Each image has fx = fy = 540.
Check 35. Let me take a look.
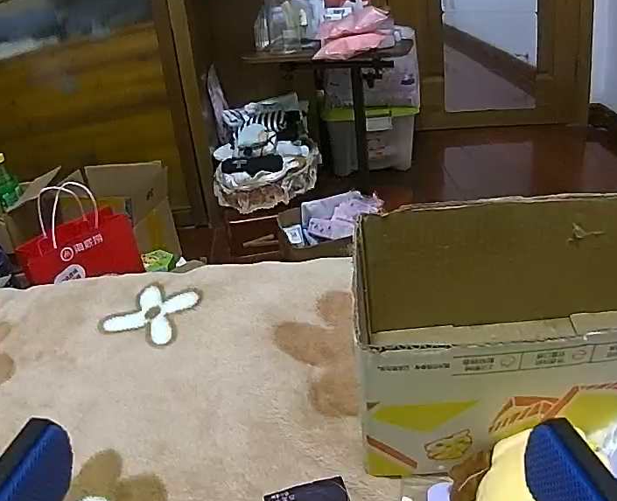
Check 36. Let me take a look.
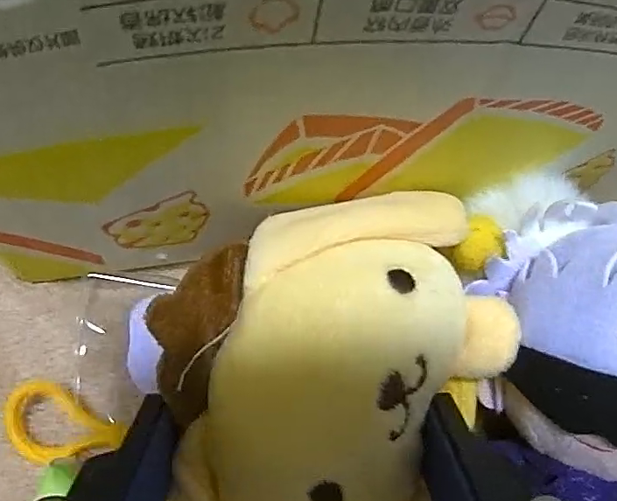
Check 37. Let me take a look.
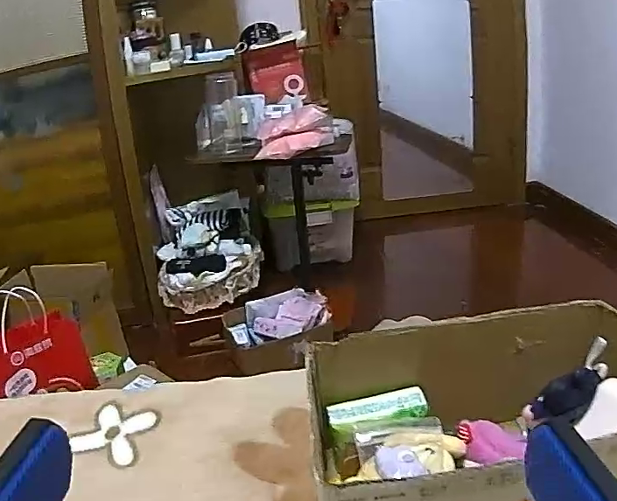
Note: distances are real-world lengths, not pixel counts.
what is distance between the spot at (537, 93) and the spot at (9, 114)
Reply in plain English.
The real-world distance between the spot at (537, 93) and the spot at (9, 114) is approximately 77.4 inches.
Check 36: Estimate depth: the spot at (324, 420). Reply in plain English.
The camera depth at the spot at (324, 420) is 4.0 inches.
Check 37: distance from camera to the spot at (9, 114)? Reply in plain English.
Looking through the camera, the spot at (9, 114) is about 51.0 inches away.
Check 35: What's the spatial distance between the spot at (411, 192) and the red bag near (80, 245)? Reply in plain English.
The distance separating the spot at (411, 192) and the red bag near (80, 245) is roughly 39.6 inches.
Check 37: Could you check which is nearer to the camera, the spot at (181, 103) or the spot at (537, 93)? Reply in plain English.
Comparing the spot at (181, 103) with the spot at (537, 93), the nearer to the camera is the spot at (181, 103).
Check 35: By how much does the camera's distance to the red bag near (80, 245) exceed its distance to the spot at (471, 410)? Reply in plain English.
Depth-wise, the red bag near (80, 245) exceeds the spot at (471, 410) by 27.8 inches.
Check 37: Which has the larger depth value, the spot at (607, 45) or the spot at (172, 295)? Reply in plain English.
Between the spot at (607, 45) and the spot at (172, 295), the object deeper in the scene is the spot at (607, 45).
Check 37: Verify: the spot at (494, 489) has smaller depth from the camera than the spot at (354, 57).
Yes.
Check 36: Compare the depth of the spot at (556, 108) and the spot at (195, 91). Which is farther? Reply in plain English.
Comparing how far the spot at (556, 108) and the spot at (195, 91) are from the camera, the farther is the spot at (556, 108).
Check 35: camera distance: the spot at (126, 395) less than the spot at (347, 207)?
Yes.
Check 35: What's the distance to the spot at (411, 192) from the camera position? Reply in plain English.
The distance from the camera to the spot at (411, 192) is 63.9 inches.
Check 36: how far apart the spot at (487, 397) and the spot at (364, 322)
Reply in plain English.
The distance separating the spot at (487, 397) and the spot at (364, 322) is roughly 1.6 inches.
